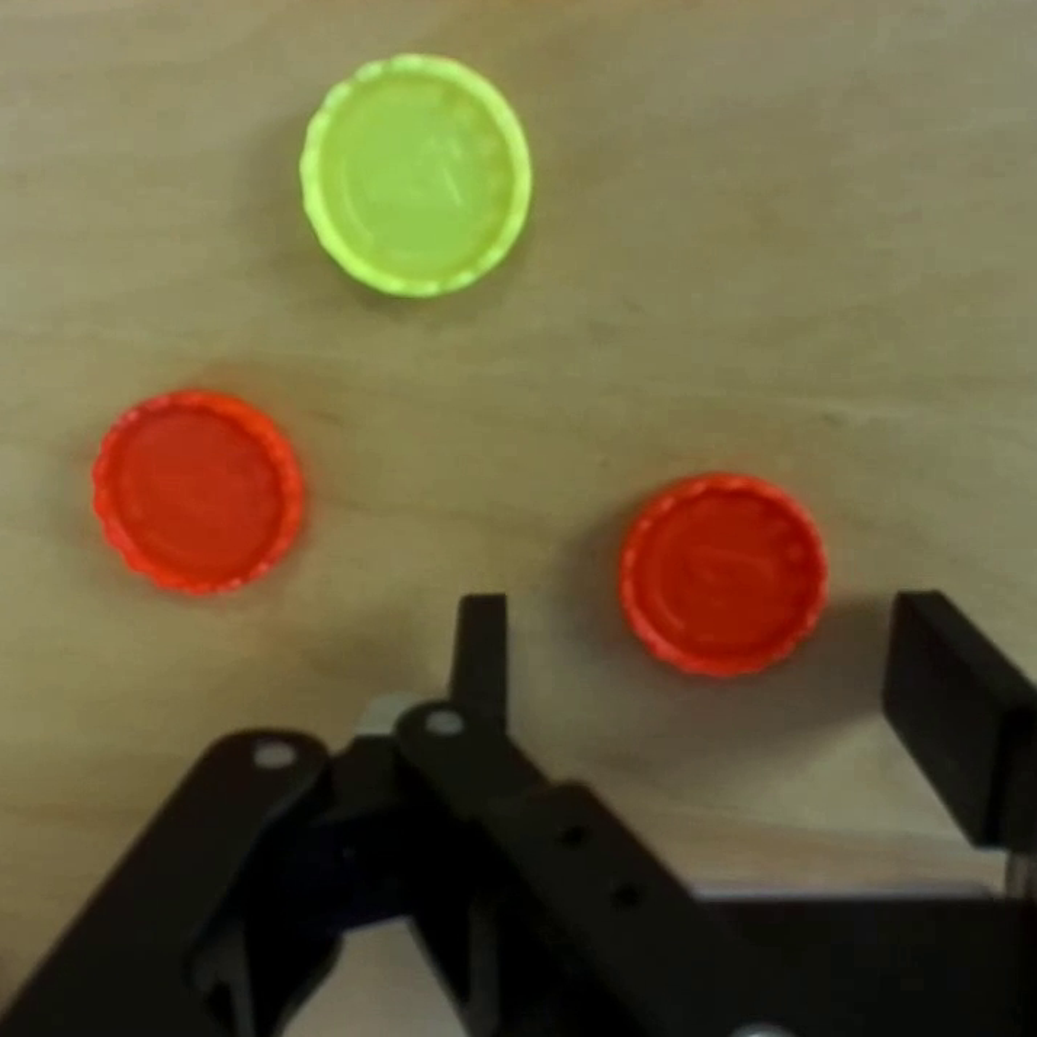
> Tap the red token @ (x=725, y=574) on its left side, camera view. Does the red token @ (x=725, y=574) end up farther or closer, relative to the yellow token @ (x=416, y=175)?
Farther.
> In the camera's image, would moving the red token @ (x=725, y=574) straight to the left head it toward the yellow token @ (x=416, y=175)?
Yes.
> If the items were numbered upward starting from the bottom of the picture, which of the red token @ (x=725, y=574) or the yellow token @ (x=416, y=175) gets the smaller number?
The red token.
